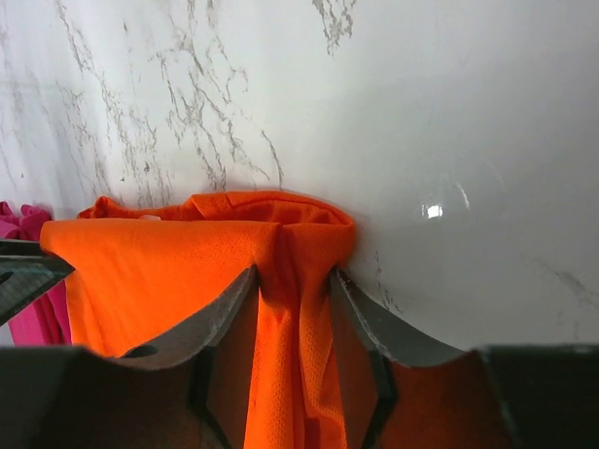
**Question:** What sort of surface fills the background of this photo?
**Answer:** It is a smooth, shiny, whitish-grey surface that looks like marble.

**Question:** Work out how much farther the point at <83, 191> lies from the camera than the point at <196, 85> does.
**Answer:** 12.6 cm

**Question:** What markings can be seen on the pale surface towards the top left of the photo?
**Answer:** It has dark grey, branching veins like those of marble.

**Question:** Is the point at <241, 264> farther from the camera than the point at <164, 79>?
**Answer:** no

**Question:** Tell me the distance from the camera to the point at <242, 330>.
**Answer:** 10.5 cm

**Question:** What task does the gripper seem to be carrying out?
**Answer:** Gripping or folding fabric

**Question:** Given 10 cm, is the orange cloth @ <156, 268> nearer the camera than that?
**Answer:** no

